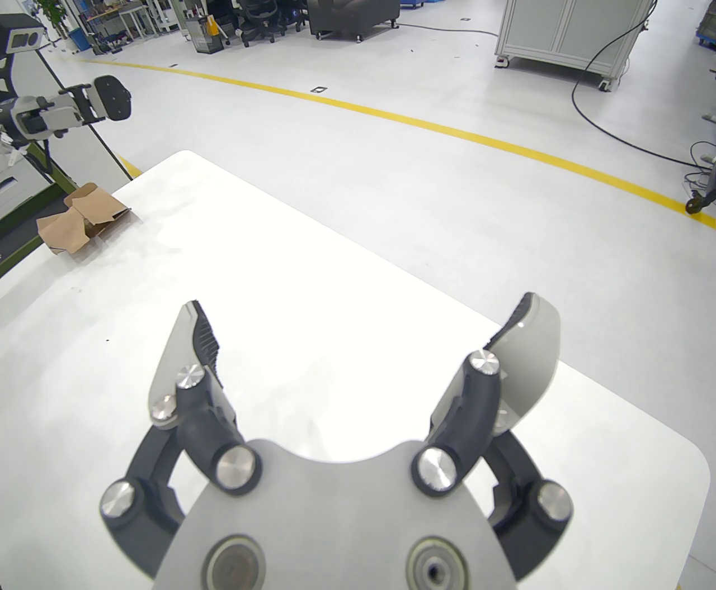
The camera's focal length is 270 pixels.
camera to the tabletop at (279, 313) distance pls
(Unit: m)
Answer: 0.36
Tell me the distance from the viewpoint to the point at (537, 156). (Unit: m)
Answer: 1.51
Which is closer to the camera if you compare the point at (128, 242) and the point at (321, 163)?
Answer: point at (128, 242)
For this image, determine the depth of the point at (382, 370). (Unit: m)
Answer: 0.30
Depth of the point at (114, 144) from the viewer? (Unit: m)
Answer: 1.62
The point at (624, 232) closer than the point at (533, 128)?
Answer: yes
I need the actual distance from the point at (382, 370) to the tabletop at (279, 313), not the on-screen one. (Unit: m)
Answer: 0.16
